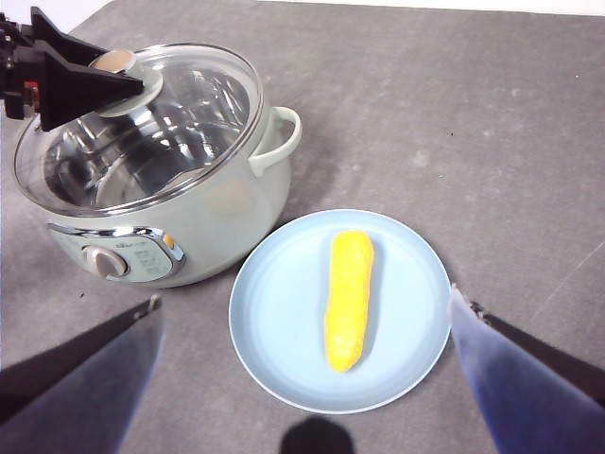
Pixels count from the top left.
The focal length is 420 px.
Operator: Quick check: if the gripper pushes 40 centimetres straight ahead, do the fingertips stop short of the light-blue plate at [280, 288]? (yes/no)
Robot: No.
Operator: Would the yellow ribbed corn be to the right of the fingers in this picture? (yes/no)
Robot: Yes.
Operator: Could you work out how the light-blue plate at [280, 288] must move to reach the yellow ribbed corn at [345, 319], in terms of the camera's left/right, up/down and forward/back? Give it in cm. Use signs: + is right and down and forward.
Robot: +5.9, +1.6, -6.1
